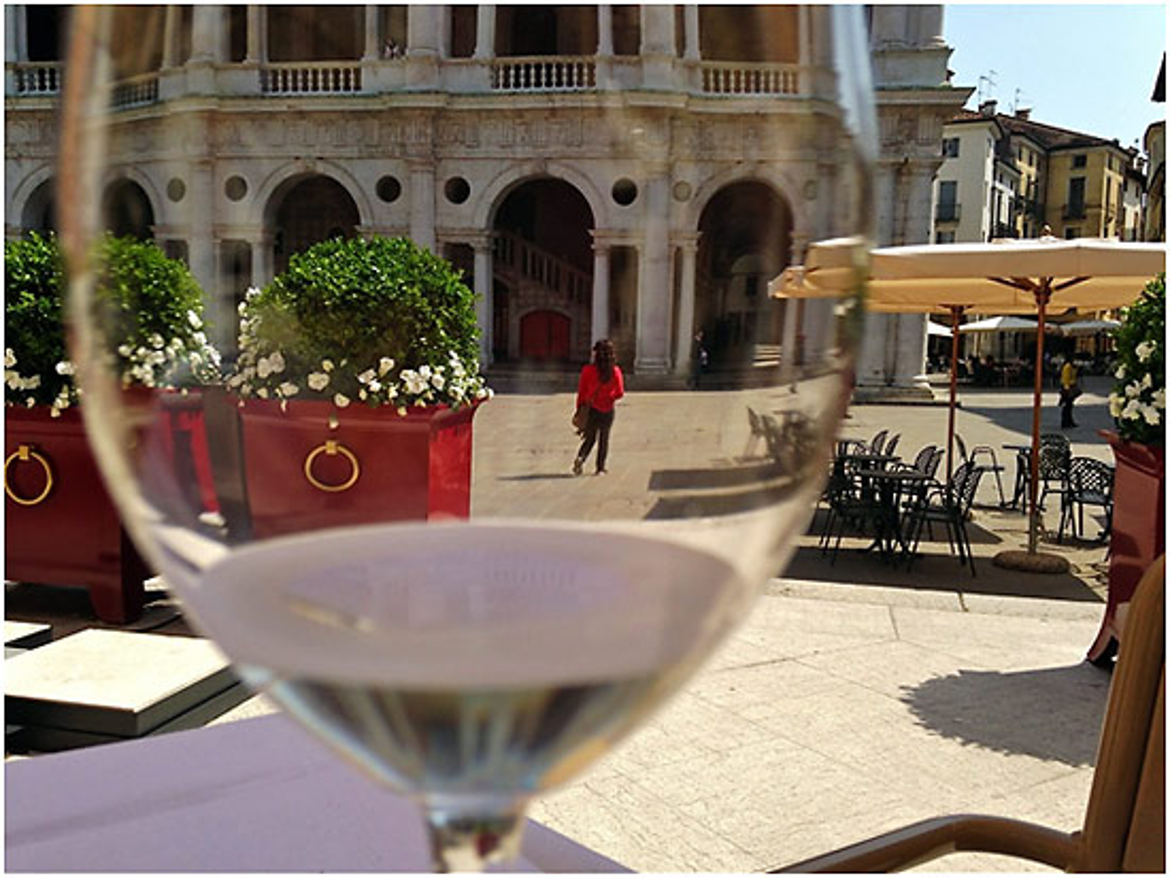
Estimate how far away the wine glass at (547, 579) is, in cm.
35.8
